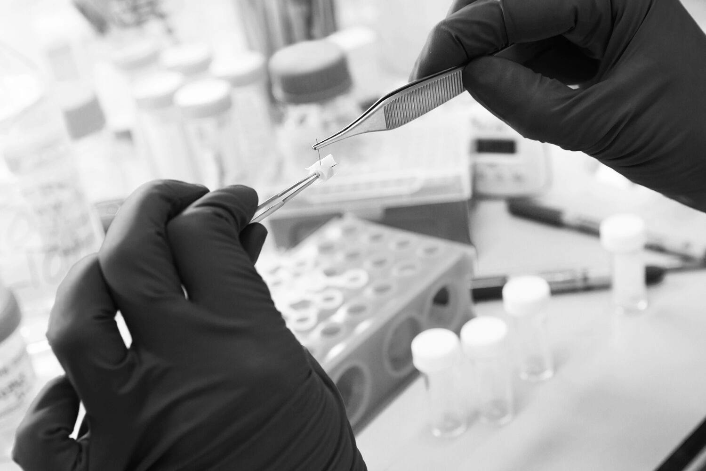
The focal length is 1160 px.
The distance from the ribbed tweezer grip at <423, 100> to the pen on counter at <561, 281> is seventeen centimetres.
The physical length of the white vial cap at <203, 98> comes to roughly three centimetres.
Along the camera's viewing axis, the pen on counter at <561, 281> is fifty-nine centimetres out.
